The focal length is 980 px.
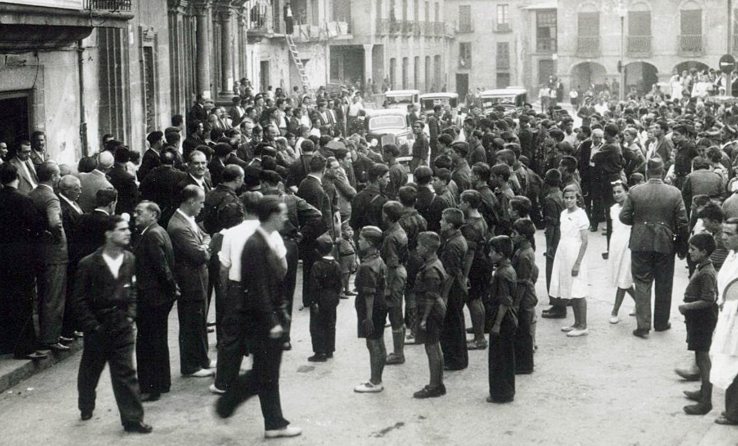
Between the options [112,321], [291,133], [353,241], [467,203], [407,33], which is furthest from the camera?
[407,33]

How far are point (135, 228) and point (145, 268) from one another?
347cm

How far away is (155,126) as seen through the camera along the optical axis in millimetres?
19882

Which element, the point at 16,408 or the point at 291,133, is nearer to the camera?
the point at 16,408

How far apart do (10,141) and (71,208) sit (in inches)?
208

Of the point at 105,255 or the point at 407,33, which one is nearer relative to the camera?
the point at 105,255

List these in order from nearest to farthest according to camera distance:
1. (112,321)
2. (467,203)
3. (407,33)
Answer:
(112,321) → (467,203) → (407,33)

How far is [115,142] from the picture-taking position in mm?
13040

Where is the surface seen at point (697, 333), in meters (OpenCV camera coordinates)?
(2.66, 0.90, 7.92)

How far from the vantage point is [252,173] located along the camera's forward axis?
1040 centimetres

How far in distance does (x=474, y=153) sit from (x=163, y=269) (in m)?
9.43

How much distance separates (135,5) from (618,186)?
10.7 metres

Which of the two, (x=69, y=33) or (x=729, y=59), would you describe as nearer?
(x=69, y=33)

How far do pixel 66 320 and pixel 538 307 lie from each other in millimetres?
5315

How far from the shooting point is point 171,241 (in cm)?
859

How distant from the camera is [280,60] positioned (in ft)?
129

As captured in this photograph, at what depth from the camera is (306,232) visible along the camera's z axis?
10753 mm

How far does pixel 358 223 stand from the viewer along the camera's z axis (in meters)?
11.8

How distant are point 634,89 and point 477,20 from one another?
16.2 m

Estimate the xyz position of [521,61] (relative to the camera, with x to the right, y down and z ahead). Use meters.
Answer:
(9.97, -10.55, 63.54)

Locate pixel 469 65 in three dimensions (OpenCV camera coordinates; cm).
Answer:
(662, -1038, 6417)

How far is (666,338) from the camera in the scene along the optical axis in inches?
398

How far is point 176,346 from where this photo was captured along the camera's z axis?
1012cm
